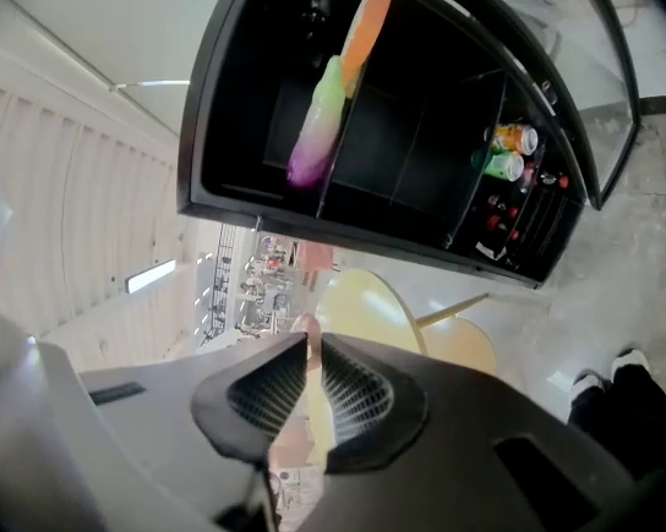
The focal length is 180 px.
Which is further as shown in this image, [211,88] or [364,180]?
[364,180]

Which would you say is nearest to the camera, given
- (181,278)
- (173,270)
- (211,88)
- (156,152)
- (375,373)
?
(375,373)

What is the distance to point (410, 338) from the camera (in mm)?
264

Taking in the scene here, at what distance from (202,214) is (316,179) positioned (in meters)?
0.15

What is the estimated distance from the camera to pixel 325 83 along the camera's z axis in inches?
4.51

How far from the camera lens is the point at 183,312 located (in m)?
3.50

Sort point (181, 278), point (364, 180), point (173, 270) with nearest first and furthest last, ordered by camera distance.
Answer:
1. point (364, 180)
2. point (173, 270)
3. point (181, 278)

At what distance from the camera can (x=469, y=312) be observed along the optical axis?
708 millimetres

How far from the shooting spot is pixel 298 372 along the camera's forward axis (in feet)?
0.33

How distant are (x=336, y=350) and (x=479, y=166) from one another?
507mm

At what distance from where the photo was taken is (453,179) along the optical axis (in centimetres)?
41.0

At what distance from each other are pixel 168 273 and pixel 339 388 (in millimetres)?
3364

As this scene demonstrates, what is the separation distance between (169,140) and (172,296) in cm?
294.5

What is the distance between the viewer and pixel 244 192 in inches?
8.09

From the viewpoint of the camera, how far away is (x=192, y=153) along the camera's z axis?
148 mm

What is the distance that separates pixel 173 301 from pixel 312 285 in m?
2.98

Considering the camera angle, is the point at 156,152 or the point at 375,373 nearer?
the point at 375,373

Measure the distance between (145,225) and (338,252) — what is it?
9.509 feet

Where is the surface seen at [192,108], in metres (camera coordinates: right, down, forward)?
(-0.146, -0.163, 0.120)

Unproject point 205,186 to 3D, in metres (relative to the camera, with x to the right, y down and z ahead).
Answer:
(-0.150, -0.091, 0.175)

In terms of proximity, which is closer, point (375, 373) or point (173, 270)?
point (375, 373)

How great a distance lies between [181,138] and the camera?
0.14 metres

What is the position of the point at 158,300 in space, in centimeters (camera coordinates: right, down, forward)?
(-307.3, 70.5, 249.7)
